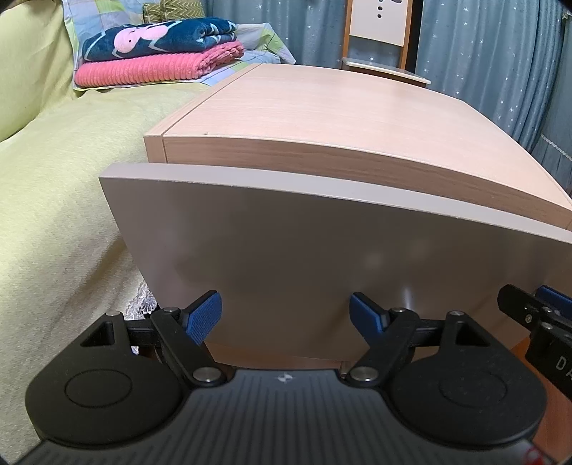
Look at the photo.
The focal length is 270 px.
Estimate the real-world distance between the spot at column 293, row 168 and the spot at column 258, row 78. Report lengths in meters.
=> Approximately 0.198 meters.
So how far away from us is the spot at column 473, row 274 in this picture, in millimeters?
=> Approximately 123 millimeters.
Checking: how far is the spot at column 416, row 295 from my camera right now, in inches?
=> Approximately 5.5 inches.
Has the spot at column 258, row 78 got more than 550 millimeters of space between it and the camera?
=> No.
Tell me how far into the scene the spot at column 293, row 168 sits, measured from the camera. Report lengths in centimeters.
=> Approximately 16.4 centimeters.
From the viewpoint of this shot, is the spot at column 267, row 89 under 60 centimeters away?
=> Yes.
